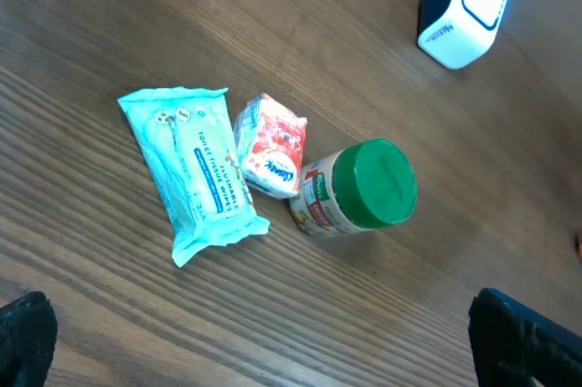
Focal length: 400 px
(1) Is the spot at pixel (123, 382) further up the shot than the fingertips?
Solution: No.
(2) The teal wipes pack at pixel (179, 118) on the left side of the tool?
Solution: Yes.
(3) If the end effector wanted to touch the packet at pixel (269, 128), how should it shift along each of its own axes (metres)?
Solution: 0.005 m to the right; 0.037 m down; 0.230 m forward.
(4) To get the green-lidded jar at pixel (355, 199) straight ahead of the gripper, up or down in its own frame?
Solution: Down.
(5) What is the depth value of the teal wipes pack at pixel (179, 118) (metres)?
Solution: 0.284 m.
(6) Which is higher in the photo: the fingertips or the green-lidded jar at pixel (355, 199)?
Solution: The green-lidded jar at pixel (355, 199).
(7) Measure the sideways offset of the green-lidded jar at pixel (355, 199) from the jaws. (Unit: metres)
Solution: 0.065 m to the right.
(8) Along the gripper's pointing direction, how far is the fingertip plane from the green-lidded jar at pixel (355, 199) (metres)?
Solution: 0.177 m.
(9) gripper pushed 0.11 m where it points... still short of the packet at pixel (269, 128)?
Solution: Yes.
